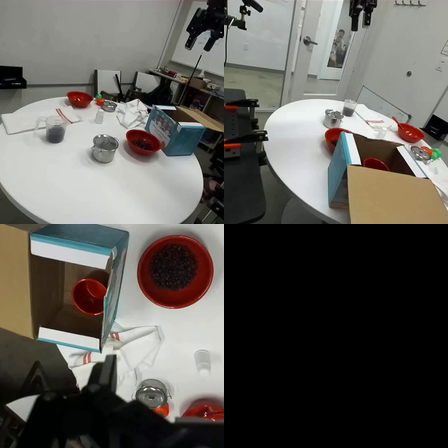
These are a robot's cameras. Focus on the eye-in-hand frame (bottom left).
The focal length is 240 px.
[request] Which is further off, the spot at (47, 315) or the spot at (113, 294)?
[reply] That would be the spot at (47, 315).
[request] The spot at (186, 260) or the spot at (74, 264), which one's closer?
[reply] It's the spot at (186, 260).
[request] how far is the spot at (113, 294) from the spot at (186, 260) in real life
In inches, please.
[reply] Around 7.3 in, point to point.
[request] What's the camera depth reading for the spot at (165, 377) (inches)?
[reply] I'd estimate 30.2 in.
